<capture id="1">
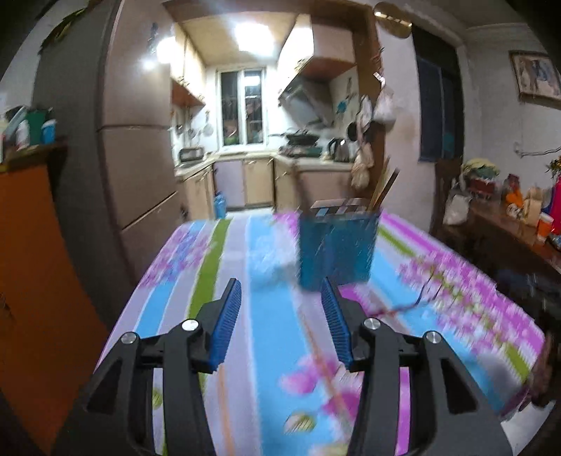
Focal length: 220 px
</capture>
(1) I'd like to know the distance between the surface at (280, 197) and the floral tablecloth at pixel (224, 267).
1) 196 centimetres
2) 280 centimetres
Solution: 1
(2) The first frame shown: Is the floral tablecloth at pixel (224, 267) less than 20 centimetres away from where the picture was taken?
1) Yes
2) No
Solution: 2
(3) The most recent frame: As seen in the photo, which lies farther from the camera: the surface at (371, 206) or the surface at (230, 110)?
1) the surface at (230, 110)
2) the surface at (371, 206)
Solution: 1
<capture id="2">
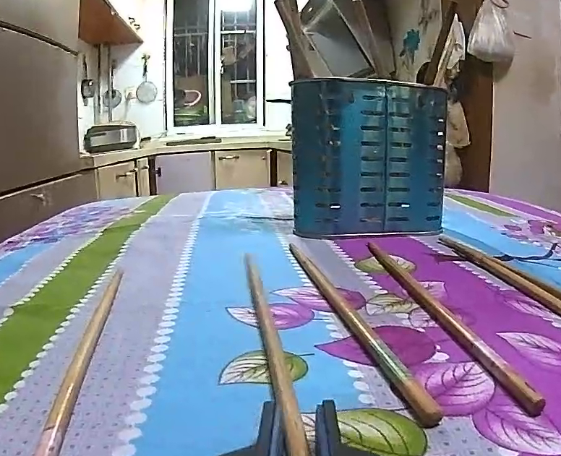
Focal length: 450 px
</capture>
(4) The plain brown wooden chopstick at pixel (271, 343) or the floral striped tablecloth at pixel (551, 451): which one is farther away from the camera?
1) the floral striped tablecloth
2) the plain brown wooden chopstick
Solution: 2
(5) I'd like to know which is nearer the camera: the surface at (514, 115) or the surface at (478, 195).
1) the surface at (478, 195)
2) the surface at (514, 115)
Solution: 1
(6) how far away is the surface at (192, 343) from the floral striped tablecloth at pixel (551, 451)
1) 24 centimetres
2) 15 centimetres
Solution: 2
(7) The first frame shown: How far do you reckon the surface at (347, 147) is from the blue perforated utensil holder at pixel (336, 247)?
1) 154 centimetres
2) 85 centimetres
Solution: 1
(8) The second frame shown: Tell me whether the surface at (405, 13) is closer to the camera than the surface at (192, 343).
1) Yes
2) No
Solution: 2
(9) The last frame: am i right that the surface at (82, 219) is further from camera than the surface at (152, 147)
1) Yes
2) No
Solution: 2
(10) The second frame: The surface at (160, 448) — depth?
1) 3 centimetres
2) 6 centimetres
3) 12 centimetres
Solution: 3
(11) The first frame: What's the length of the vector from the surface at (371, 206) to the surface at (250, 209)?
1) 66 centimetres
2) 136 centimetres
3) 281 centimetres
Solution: 3
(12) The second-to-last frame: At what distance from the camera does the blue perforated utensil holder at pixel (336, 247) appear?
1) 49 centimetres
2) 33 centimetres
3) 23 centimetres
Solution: 2
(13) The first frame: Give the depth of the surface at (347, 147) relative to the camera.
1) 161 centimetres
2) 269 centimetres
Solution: 1
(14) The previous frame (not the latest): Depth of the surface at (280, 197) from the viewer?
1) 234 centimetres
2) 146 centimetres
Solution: 1
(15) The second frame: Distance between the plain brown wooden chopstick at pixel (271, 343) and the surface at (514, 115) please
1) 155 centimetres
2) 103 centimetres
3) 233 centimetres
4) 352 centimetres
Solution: 1
